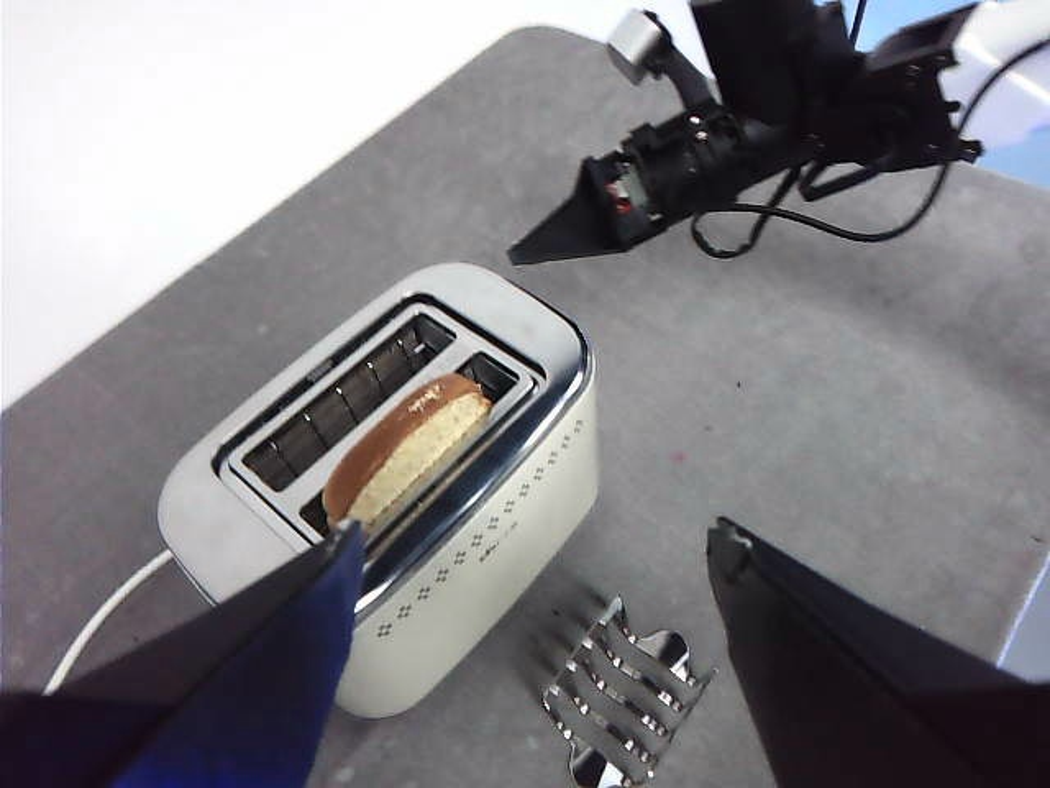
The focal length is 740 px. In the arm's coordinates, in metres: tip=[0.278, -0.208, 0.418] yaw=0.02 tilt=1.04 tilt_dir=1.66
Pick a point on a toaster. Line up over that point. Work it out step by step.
Toaster: pixel (478, 544)
Where the gripper would land: below the picture
Error right in the picture ≈ -0.064 m
Error up in the picture ≈ 0.135 m
Picture right, in the arm's axes = (cos(yaw), sin(yaw)) = (cos(0.02), sin(0.02)) = (1.000, 0.020)
Picture up, in the arm's axes = (-sin(yaw), cos(yaw)) = (-0.020, 1.000)
Move = error right · picture right + error up · picture up = -0.064 · (1.000, 0.020) + 0.135 · (-0.020, 1.000) = (-0.067, 0.134) m
Goal = tip + move = (0.278, -0.208) + (-0.067, 0.134) = (0.211, -0.074) m
Distance to move = √((-0.067)² + 0.134²) = 0.150 m
Lined up to begin with (within 0.02 m)? 0.150 ≥ 0.02, so no
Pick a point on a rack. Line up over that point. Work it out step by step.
Rack: pixel (624, 698)
Where the gripper would land: below the picture
Error right in the picture ≈ 0.009 m
Error up in the picture ≈ 0.091 m
Picture right, in the arm's axes = (cos(yaw), sin(yaw)) = (cos(0.02), sin(0.02)) = (1.000, 0.020)
Picture up, in the arm's axes = (-sin(yaw), cos(yaw)) = (-0.020, 1.000)
Move = error right · picture right + error up · picture up = 0.009 · (1.000, 0.020) + 0.091 · (-0.020, 1.000) = (0.007, 0.091) m
Goal = tip + move = (0.278, -0.208) + (0.007, 0.091) = (0.285, -0.117) m
Distance to move = √(0.007² + 0.091²) = 0.091 m
Lined up to begin with (within 0.02 m)? 0.091 ≥ 0.02, so no
